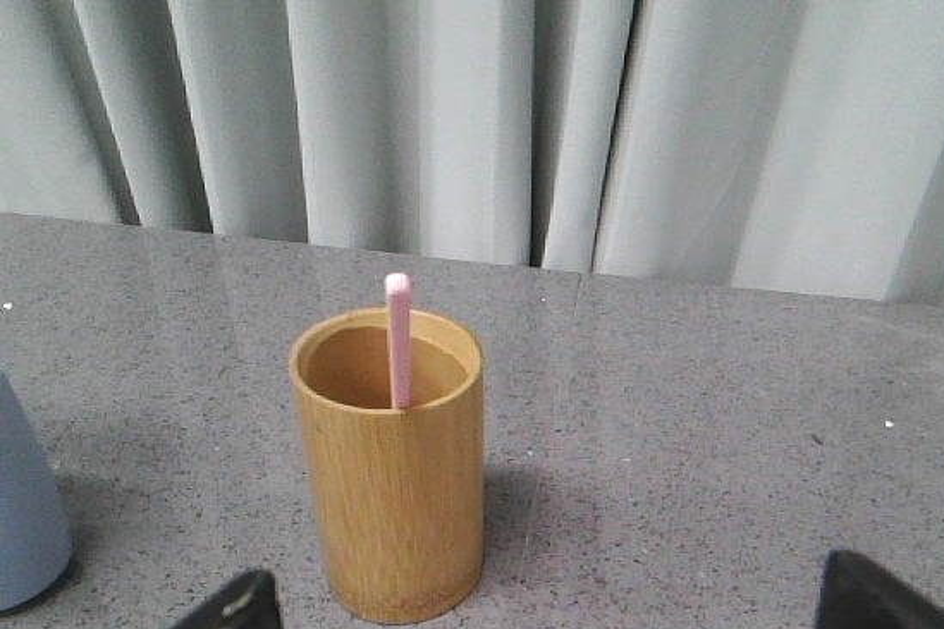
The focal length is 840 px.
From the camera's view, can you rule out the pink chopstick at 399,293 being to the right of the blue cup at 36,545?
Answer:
No
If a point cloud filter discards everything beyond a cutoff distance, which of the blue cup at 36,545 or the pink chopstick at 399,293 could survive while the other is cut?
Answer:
The pink chopstick
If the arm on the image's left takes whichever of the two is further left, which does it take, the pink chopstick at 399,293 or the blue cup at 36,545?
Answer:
The blue cup
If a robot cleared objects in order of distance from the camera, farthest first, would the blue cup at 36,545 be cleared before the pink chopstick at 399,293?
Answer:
Yes
